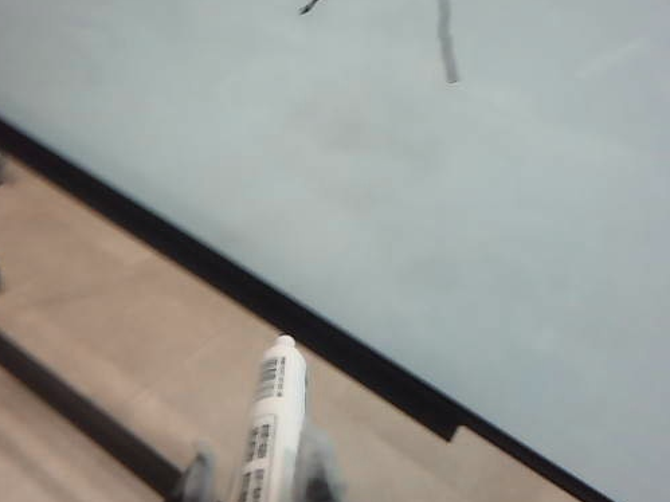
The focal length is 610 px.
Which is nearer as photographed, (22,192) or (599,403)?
(599,403)

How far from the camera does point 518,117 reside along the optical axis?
0.348 m

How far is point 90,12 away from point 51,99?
0.361 ft

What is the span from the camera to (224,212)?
497 millimetres

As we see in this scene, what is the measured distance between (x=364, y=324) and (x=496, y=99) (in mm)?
197

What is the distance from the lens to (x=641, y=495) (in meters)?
0.406

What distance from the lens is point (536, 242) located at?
0.373m

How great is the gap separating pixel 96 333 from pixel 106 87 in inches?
36.06

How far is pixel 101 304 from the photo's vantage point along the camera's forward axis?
1.380m

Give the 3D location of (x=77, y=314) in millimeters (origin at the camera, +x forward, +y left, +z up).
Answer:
(1336, 568, -140)

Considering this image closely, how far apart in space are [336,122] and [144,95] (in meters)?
0.181

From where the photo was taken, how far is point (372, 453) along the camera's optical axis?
1241mm

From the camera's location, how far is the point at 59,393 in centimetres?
79.8

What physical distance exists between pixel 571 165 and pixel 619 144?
27 millimetres

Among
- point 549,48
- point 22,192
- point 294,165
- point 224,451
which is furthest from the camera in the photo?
point 22,192

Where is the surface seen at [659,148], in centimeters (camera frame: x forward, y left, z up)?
(31.9, -16.7, 5.3)

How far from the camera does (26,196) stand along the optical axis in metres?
1.633

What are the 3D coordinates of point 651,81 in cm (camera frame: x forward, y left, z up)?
(30.9, -15.8, 8.5)

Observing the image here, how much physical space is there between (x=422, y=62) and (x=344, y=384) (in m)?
1.083

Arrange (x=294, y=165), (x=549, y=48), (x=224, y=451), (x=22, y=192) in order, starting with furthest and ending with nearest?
(x=22, y=192), (x=224, y=451), (x=294, y=165), (x=549, y=48)

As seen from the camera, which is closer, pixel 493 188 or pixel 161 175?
pixel 493 188

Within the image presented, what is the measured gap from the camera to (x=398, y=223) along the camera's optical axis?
416 mm

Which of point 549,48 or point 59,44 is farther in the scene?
point 59,44
